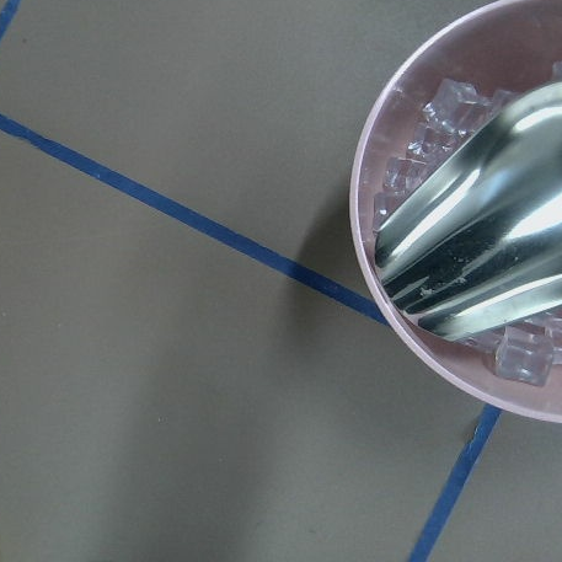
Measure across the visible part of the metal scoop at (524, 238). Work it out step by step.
Physical span ≈ 9.5 cm
Endpoints: (485, 124), (549, 308)
Span in the image = √((549 - 485)² + (308 - 124)²) = 195 px
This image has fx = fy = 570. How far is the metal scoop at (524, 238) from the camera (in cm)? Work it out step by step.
Distance = focal length × physical span / span in the image = 570 × 9.5 / 195 = 27.8 cm
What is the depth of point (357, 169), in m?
0.27
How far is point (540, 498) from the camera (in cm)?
34.4
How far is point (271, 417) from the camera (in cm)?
36.2
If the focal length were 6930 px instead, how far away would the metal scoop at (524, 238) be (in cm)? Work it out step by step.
Distance = focal length × physical span / span in the image = 6930 × 9.5 / 195 = 337.6 cm
